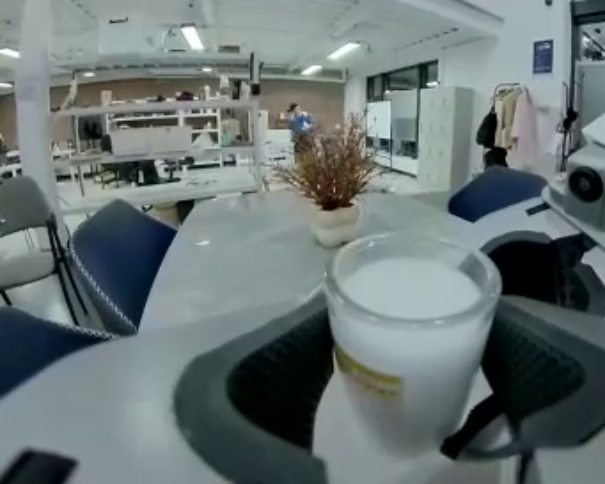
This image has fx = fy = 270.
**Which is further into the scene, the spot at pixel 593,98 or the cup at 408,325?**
the spot at pixel 593,98

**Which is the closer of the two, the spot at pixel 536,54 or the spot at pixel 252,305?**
the spot at pixel 252,305

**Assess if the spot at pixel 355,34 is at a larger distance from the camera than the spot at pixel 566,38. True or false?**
true

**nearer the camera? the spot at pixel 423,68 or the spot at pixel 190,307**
the spot at pixel 190,307

